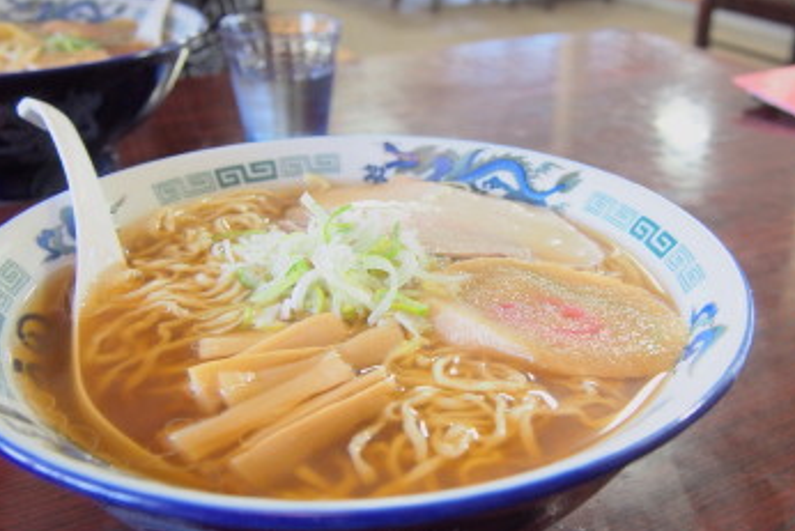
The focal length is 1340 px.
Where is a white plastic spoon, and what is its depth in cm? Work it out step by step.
Position in the image: (88, 256)
Edges: (56, 109), (134, 463)
Apparent size = sqrt((134 - 56)^2 + (463 - 109)^2) = 362 px
True size ≈ 11.5 cm
Distance = focal length * true size / apparent size = 1340 * 11.5 / 362 = 42.6 cm
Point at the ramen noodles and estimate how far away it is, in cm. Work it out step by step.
Position in the image: (354, 343)
Edges: (19, 352), (685, 329)
Apparent size = sqrt((685 - 19)^2 + (352 - 329)^2) = 666 px
True size ≈ 19.8 cm
Distance = focal length * true size / apparent size = 1340 * 19.8 / 666 = 39.8 cm
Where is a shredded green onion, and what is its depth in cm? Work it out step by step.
Position in the image: (334, 267)
Edges: (214, 251), (440, 276)
Apparent size = sqrt((440 - 214)^2 + (276 - 251)^2) = 227 px
True size ≈ 6.9 cm
Distance = focal length * true size / apparent size = 1340 * 6.9 / 227 = 40.7 cm
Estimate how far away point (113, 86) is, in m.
0.519
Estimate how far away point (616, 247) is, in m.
0.439
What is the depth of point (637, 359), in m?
0.388
